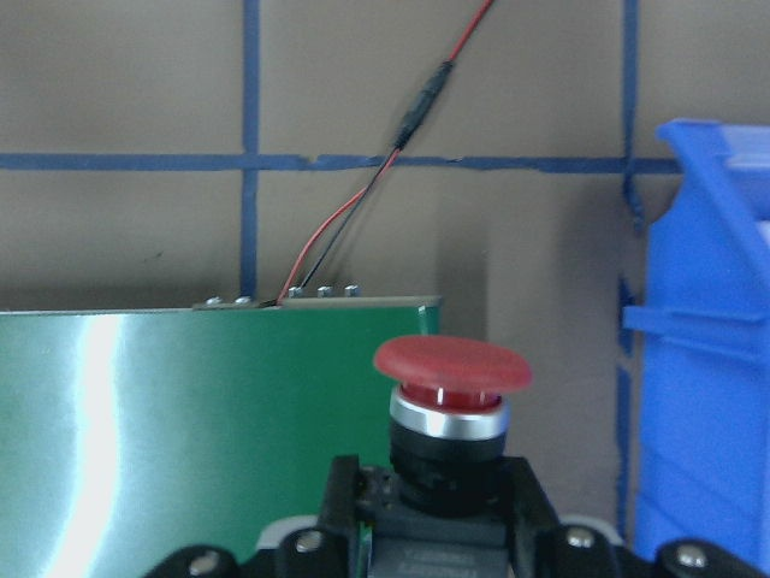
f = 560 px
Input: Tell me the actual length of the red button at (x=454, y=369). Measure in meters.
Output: 0.041 meters.
